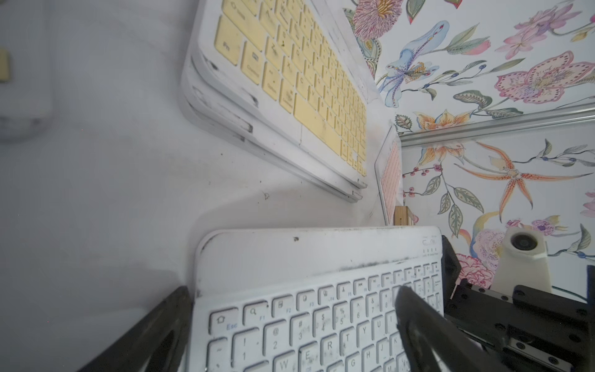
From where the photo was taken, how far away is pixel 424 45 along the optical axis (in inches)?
16.42

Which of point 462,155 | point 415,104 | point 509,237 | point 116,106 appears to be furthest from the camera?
point 462,155

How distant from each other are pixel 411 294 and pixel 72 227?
0.415 ft

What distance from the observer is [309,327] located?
11.7cm

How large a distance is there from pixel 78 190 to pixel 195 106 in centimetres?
5.2

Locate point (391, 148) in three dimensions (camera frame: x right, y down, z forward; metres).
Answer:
(0.240, -0.076, 0.517)

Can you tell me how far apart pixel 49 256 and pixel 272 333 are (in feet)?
0.30

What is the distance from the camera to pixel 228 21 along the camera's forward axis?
105 mm

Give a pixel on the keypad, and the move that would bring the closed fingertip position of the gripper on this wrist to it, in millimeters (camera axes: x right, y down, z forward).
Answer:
[322,258], offset (16, -6, 33)

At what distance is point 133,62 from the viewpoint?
0.279 feet

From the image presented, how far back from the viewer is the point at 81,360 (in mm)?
69

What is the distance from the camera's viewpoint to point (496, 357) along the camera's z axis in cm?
20.5

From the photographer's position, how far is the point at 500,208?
57.3 cm

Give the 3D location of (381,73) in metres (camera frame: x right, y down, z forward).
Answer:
(0.202, -0.237, 0.488)

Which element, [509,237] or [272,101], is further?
[509,237]

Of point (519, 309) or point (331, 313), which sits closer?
point (331, 313)

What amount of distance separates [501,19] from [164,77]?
54.0cm

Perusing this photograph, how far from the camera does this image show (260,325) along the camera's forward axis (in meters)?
0.10
